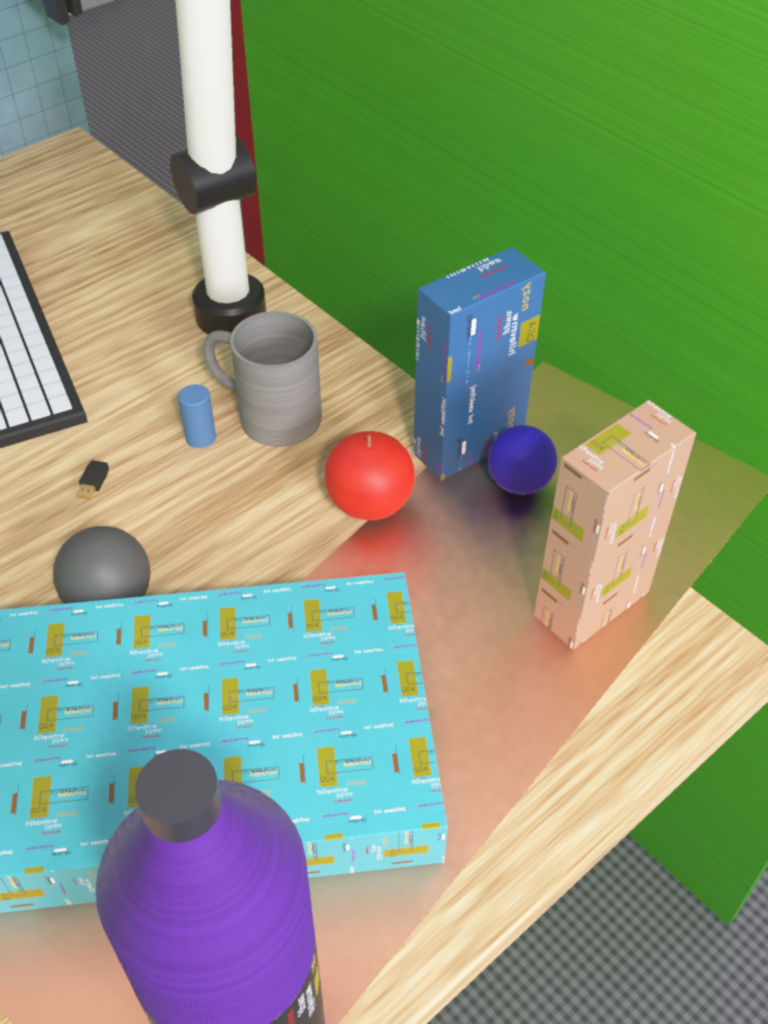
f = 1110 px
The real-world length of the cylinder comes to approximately six centimetres.
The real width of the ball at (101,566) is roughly seven centimetres.
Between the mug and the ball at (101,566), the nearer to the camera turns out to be the ball.
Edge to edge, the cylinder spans three centimetres.
